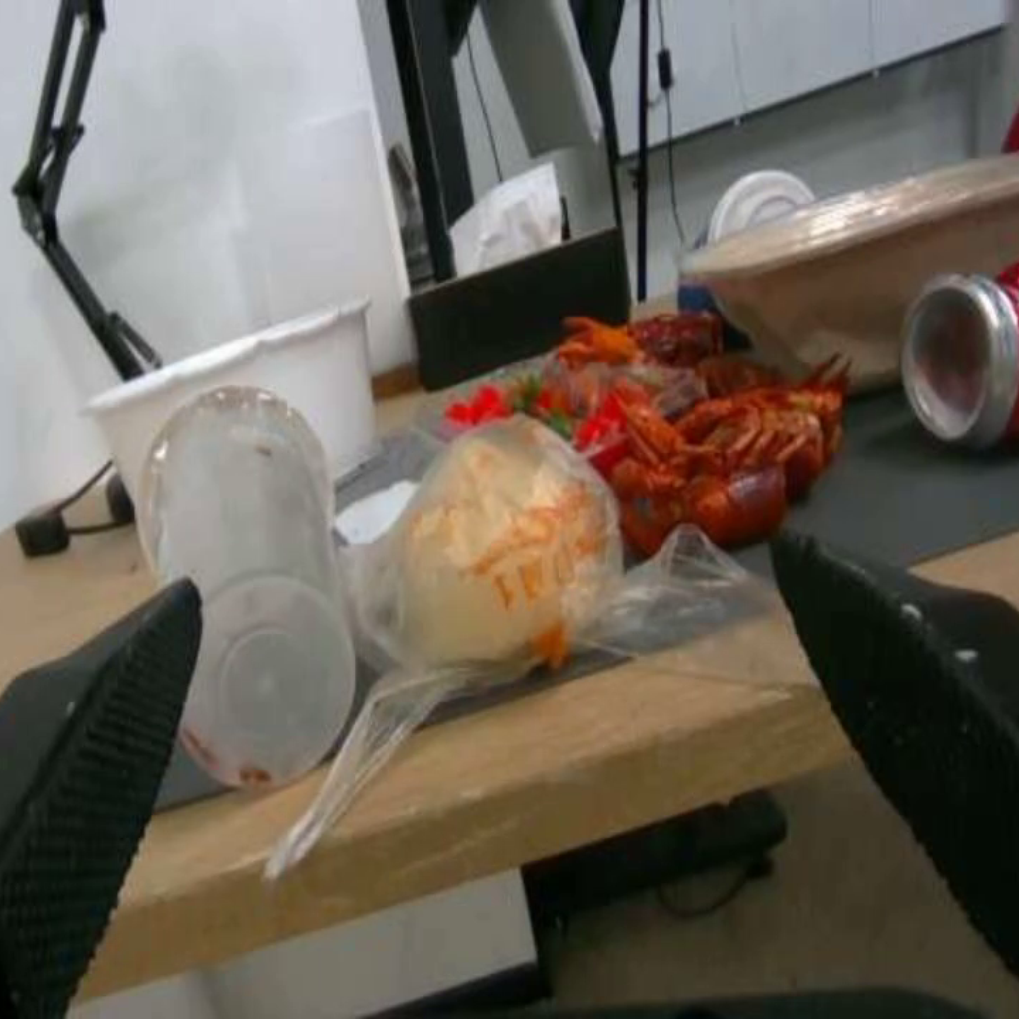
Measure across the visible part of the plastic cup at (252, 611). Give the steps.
True span ≈ 14.0 cm
Edges: (215, 390), (281, 781)
Apparent span = sqrt((281 - 215)^2 + (781 - 390)^2) = 397 px
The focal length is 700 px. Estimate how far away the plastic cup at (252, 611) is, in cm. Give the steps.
Depth = focal length * true span / apparent span = 700 * 14.0 / 397 = 24.7 cm
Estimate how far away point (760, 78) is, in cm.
241.2
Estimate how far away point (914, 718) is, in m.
0.085
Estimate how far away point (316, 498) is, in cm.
26.9
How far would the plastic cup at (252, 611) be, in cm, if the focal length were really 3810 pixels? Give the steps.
Depth = focal length * true span / apparent span = 3810 * 14.0 / 397 = 134.4 cm
